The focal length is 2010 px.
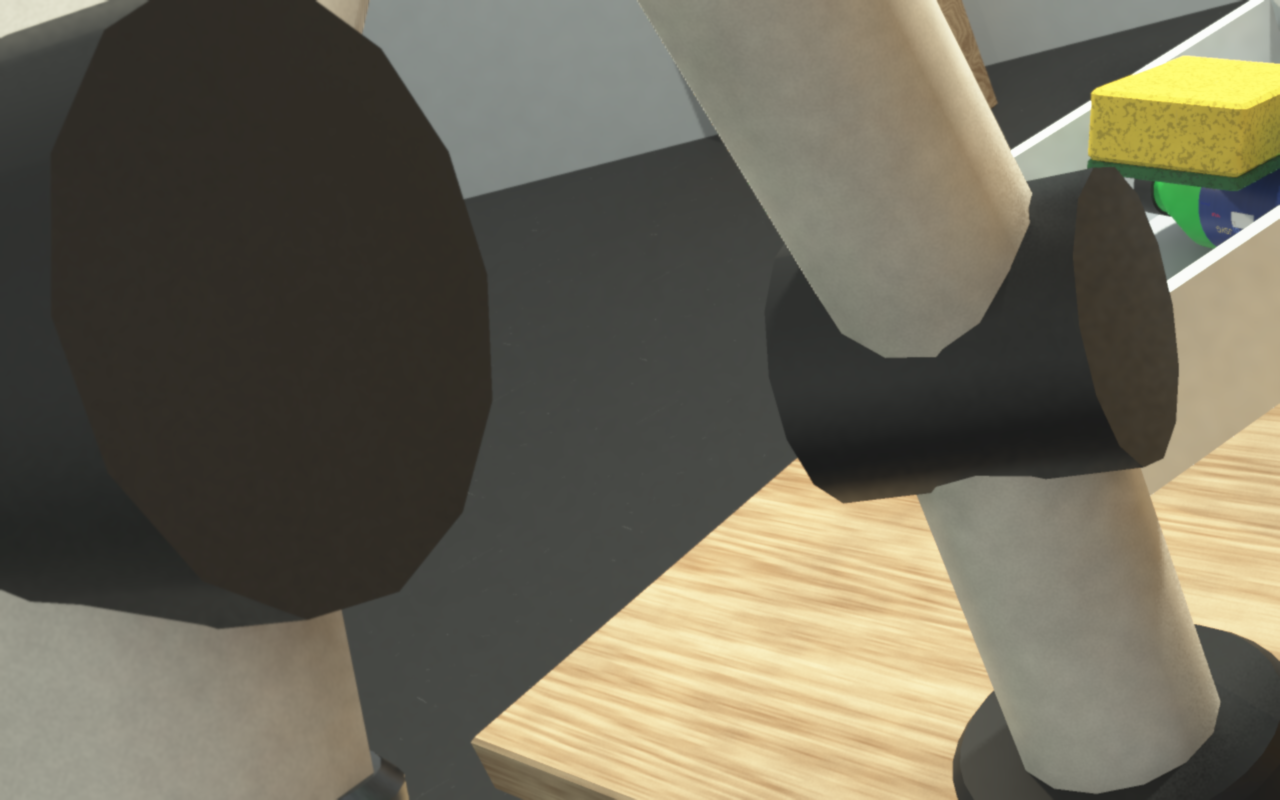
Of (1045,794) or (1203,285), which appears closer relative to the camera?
(1045,794)

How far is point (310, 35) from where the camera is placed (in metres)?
0.277

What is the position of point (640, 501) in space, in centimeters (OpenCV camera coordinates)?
(0.1, 13.4, 266.5)

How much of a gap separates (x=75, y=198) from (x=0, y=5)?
5.8 cm

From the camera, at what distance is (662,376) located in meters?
2.989

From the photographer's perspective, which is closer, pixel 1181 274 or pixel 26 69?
pixel 26 69

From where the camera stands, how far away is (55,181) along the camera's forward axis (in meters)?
0.234

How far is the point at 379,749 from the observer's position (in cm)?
237.4

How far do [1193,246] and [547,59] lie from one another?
3.018 m

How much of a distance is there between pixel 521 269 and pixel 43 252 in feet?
11.242

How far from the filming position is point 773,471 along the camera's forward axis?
2.590 meters

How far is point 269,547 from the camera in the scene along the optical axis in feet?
0.842

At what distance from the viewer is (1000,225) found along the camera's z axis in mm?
540

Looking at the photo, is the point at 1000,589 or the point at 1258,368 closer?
the point at 1000,589

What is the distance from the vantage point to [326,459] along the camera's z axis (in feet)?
0.880

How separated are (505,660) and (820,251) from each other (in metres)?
1.947

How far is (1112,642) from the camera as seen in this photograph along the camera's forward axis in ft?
1.974

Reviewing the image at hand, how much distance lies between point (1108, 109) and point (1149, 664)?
13.89 inches

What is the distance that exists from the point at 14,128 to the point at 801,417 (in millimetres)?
362

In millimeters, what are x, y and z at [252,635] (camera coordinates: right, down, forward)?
(-53, 32, 273)

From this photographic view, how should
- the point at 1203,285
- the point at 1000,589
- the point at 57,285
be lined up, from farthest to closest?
the point at 1203,285, the point at 1000,589, the point at 57,285

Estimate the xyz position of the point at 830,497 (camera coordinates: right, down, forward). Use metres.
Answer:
(0.088, 0.045, 0.929)

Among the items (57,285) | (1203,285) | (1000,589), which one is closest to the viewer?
(57,285)
